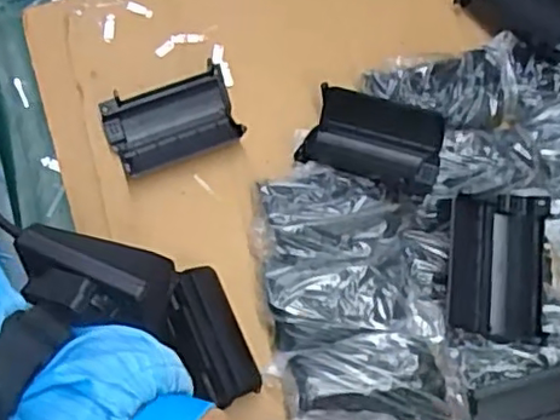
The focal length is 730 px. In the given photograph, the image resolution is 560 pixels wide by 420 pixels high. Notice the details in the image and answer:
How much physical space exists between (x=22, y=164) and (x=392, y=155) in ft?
0.687

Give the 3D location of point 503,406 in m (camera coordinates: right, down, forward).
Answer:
(0.104, 0.091, 0.358)

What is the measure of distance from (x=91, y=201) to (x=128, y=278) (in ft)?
0.347

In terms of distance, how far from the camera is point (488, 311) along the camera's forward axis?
37.0cm

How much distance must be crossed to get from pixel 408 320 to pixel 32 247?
7.19 inches

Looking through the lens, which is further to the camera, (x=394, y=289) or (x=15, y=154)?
(x=15, y=154)

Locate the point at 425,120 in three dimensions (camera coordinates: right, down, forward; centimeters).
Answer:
(7.5, -4.7, 38.9)

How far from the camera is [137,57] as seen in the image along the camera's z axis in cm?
42.0

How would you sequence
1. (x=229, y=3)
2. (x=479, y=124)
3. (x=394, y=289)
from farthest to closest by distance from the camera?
(x=229, y=3), (x=479, y=124), (x=394, y=289)

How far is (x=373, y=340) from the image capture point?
0.361 meters

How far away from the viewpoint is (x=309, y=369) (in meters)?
0.353

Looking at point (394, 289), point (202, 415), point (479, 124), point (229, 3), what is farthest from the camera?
point (229, 3)

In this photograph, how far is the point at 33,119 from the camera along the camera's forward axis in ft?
1.355

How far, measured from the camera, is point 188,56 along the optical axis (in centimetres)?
42.7

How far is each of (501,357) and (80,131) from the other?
0.253 m

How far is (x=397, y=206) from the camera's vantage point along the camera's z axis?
38.3 cm

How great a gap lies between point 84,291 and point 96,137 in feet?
0.449

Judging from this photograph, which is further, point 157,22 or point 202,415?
point 157,22

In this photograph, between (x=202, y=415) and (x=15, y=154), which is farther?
(x=15, y=154)

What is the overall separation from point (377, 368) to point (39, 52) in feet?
0.865

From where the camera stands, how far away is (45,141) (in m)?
0.409

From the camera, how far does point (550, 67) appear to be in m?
0.415

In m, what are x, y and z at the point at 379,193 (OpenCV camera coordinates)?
(0.051, -0.009, 0.386)
